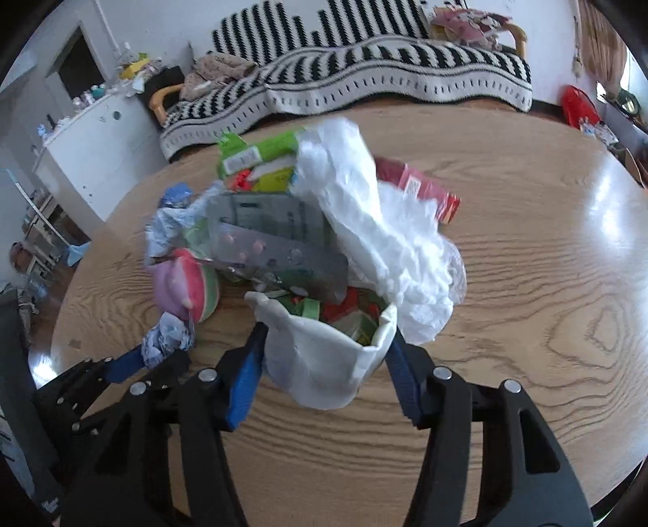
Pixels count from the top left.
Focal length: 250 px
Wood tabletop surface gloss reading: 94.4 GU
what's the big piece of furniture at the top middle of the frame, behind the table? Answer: a sofa with a patterned throw
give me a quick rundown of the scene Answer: A pair of black grippers is reaching toward a heap of plastic bags, wrappers and packaging on a round wooden table. Behind it there's a sofa with a black and white throw, and a white cabinet with small items on top sits to the left.
Depth to the white bag at (x=324, y=365), please. Answer in centimeters. Just the number. Answer: 9.4
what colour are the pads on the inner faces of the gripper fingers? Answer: They're blue.
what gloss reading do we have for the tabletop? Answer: The tabletop's gloss reading is 94.4 GU.
